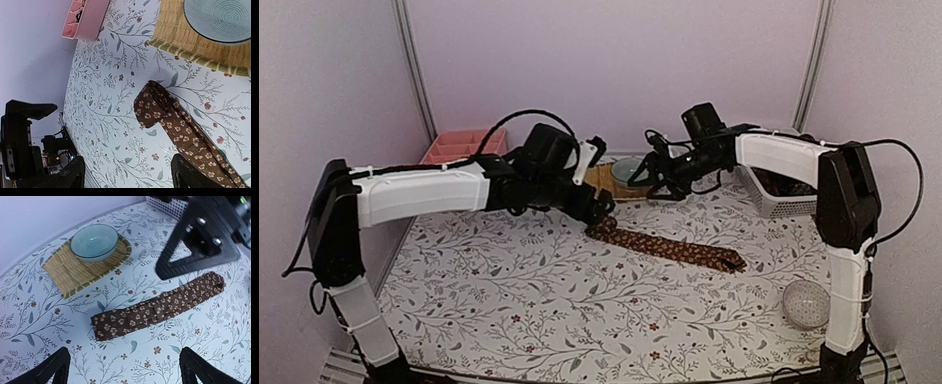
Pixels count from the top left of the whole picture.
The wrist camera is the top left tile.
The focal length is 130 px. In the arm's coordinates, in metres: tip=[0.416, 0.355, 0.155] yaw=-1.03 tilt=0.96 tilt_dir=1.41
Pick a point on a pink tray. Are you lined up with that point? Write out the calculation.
Pink tray: at (84, 17)
Going straight down, the gripper lands at: (191, 132)
Gap right in the image: about -0.255 m
Gap up in the image: about 0.321 m
Image right, in the arm's axes = (cos(yaw), sin(yaw)) = (cos(-1.03), sin(-1.03)) = (0.515, -0.857)
Image up, in the arm's axes = (-sin(yaw), cos(yaw)) = (0.857, 0.515)
Move = gap right * image right + gap up * image up = -0.255 * (0.515, -0.857) + 0.321 * (0.857, 0.515) = (0.144, 0.384) m
New position = tip + move = (0.416, 0.355) + (0.144, 0.384) = (0.560, 0.739) m
Distance to move = sqrt(0.144^2 + 0.384^2) = 0.410 m
Lined up (within 0.02 m)? 0.410 >= 0.02, so no
